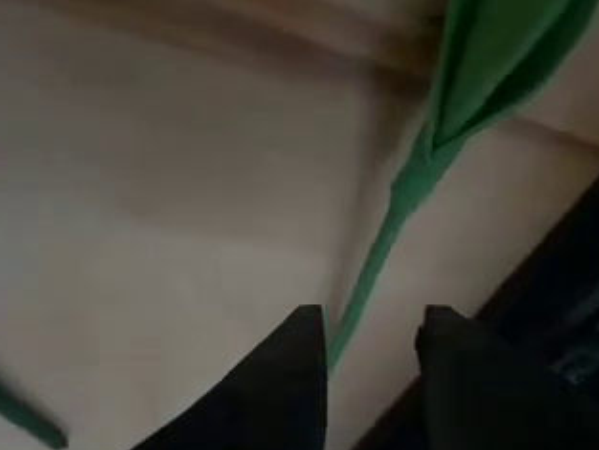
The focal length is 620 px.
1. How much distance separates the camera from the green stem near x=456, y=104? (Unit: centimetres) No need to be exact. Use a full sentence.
The green stem near x=456, y=104 appears at a camera distance of 10 cm.
